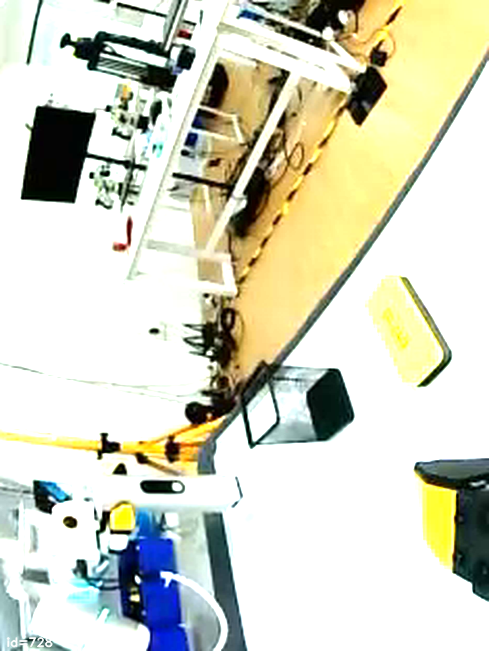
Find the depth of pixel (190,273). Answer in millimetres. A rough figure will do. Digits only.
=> 3466
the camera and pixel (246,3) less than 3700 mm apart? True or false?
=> true
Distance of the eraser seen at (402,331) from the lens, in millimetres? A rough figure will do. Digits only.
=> 379
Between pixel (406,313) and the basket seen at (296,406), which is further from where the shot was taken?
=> basket seen at (296,406)
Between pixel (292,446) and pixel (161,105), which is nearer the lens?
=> pixel (292,446)
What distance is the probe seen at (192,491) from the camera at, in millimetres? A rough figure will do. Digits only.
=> 538
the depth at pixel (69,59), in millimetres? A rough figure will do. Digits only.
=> 4626
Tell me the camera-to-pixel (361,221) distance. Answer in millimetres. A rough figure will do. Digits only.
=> 1727
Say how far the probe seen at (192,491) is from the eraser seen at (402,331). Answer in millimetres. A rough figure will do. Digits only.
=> 333
